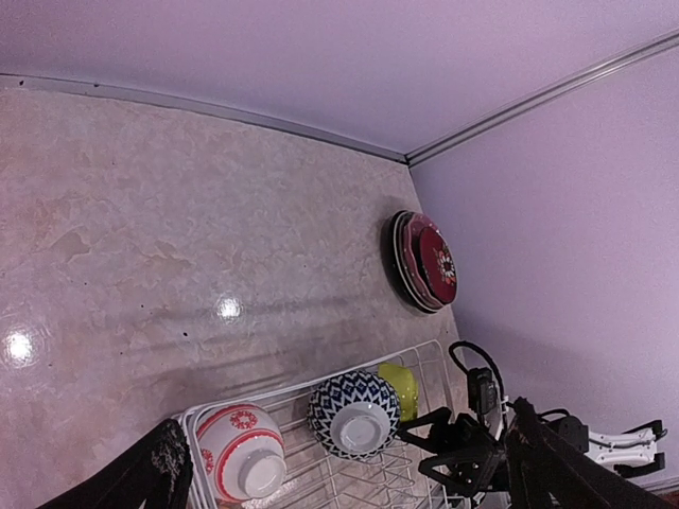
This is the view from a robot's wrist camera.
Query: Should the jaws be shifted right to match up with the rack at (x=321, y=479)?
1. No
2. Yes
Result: 1. No
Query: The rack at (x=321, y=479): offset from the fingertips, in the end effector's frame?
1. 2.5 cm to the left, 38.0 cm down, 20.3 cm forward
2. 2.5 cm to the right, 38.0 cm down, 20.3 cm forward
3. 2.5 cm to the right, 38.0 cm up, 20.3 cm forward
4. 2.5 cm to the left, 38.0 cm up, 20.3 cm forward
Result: 1. 2.5 cm to the left, 38.0 cm down, 20.3 cm forward
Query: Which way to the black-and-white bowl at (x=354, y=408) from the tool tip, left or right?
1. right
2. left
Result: 1. right
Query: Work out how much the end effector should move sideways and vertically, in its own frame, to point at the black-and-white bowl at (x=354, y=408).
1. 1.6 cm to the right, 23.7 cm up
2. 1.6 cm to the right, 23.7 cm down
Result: 2. 1.6 cm to the right, 23.7 cm down
